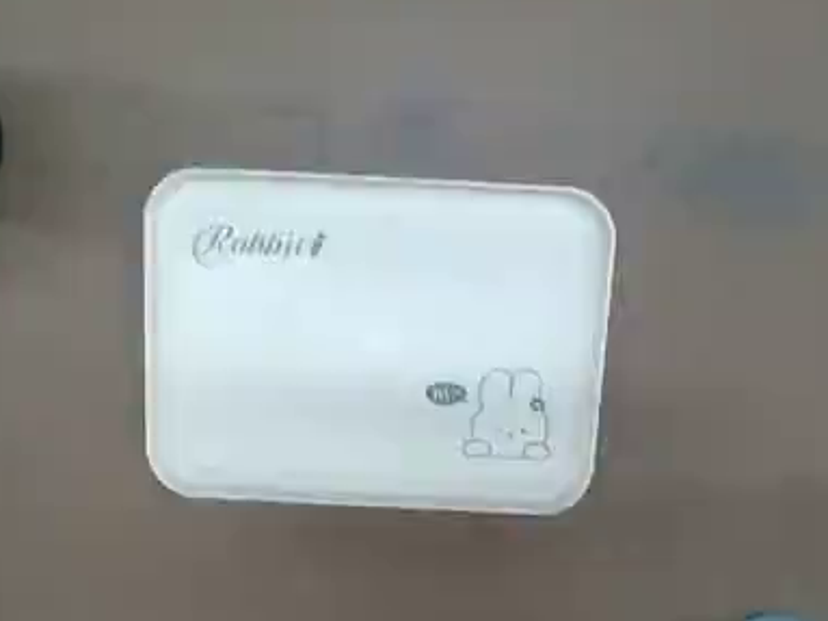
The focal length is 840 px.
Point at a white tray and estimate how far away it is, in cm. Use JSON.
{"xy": [381, 342], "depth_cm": 56.6}
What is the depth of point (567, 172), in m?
0.543
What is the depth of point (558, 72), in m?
0.531
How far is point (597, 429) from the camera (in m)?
0.577
